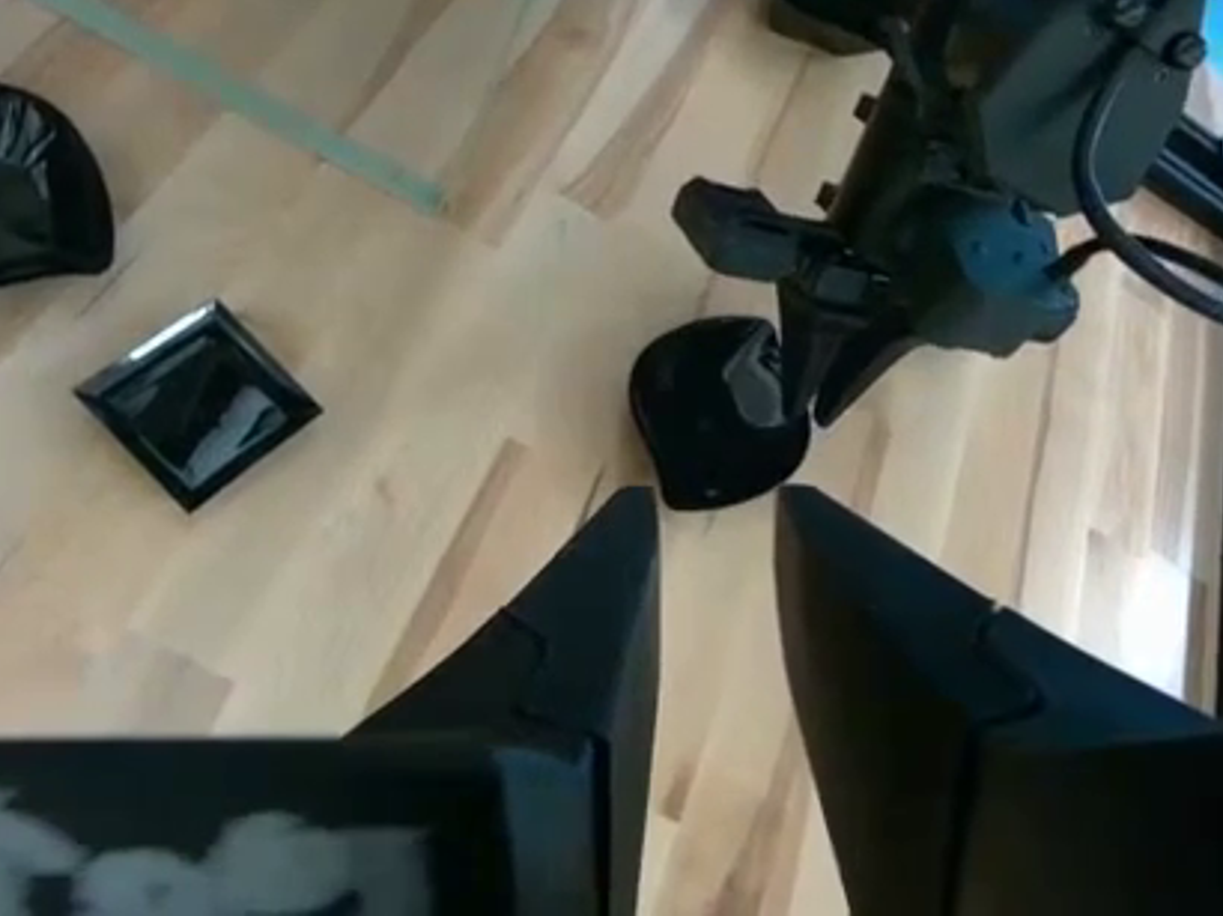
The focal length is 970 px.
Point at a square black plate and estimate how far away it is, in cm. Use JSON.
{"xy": [195, 398], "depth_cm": 36.2}
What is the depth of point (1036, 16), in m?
0.30
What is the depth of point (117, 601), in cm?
33.7
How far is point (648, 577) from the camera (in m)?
0.08
